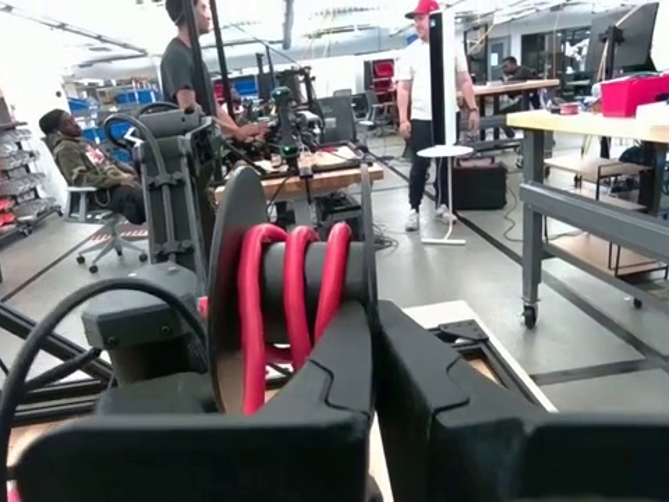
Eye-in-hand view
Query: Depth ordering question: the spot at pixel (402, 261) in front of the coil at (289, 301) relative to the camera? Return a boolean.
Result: false
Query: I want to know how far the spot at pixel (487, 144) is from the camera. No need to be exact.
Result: ~500 cm
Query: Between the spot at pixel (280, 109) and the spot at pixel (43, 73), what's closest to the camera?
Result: the spot at pixel (280, 109)
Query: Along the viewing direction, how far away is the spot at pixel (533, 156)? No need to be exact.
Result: ~194 cm
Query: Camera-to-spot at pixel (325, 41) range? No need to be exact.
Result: ~533 cm
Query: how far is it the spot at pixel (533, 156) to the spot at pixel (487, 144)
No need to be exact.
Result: ~326 cm
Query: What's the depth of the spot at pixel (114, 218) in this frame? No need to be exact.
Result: ~371 cm
